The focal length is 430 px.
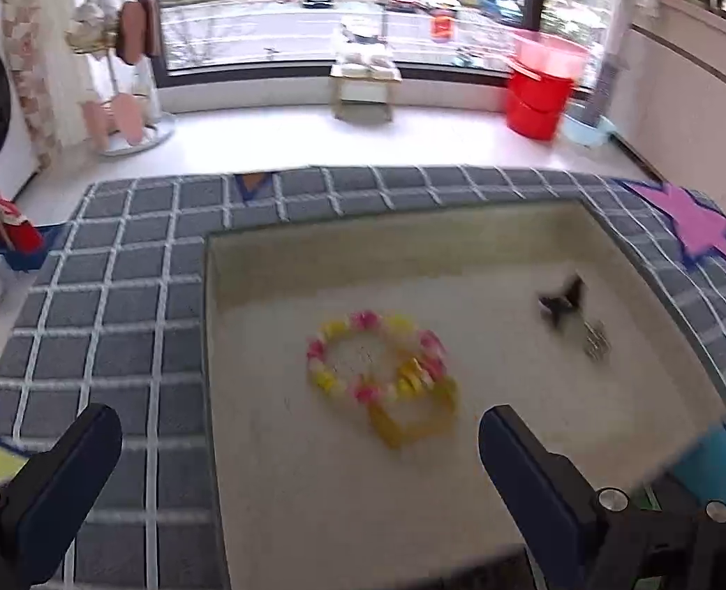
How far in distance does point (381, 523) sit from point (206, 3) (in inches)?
77.88

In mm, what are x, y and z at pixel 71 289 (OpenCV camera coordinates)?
(-199, -3, 248)

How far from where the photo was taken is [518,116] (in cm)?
172.9

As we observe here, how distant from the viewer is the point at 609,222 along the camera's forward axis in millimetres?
362

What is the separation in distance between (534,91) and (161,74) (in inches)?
64.67

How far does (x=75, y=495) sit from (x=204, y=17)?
1.996 metres

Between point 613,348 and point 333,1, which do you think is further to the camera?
point 333,1

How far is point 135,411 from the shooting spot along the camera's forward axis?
198 millimetres

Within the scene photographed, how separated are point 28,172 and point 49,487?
178.3cm

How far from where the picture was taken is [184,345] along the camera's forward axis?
0.760 ft

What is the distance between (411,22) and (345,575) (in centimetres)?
203.0

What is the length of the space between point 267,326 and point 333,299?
0.044 m

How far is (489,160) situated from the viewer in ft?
5.156

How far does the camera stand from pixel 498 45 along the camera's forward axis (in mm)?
1758

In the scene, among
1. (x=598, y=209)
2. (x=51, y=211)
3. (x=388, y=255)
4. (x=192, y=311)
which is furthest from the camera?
(x=51, y=211)

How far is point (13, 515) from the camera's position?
4.9 cm

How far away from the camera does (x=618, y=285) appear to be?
0.289 metres

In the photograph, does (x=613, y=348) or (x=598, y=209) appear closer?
(x=613, y=348)

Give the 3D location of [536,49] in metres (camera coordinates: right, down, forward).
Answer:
(0.762, -1.001, 1.486)

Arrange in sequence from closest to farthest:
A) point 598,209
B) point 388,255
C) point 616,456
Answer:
point 616,456 < point 388,255 < point 598,209

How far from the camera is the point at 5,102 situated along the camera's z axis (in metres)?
1.030

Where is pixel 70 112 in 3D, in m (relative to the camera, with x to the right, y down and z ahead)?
(-1.178, -0.760, 1.356)

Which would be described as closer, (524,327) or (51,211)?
(524,327)
